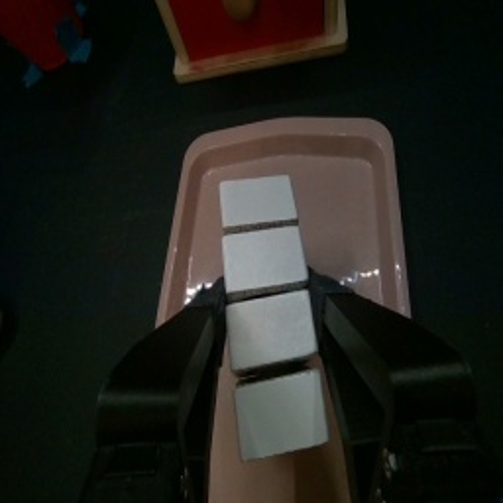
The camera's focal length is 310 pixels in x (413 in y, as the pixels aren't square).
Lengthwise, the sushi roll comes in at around 3.4 cm.
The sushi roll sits 12.2 cm from the camera.
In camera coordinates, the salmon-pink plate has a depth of 19.9 cm.
